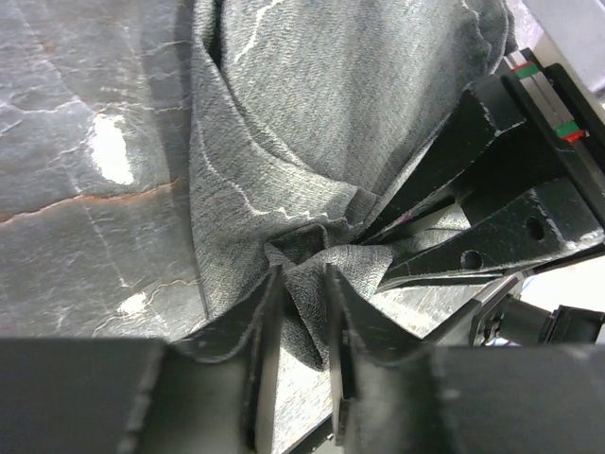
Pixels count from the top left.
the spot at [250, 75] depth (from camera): 14.3cm
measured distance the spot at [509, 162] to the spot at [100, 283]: 15.2cm
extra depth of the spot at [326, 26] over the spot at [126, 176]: 4.3cm
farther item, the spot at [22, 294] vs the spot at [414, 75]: the spot at [414, 75]
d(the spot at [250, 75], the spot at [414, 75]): 12.3cm
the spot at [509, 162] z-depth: 13.6cm
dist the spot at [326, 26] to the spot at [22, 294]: 15.4cm
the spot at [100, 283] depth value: 12.4cm
